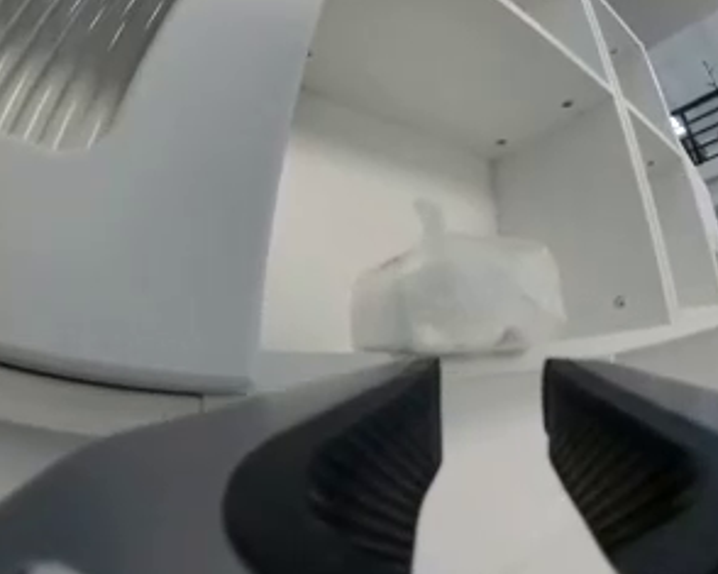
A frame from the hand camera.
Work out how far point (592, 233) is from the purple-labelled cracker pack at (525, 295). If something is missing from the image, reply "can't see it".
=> can't see it
Which of these two is further from the camera: point (499, 462), point (711, 133)?
=> Farther: point (711, 133)
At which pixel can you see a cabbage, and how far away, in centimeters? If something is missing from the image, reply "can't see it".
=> can't see it
Does this frame include the pack?
=> yes
Straight-line distance, point (453, 323) to point (460, 81)?
=> Just about 34.7 centimetres.
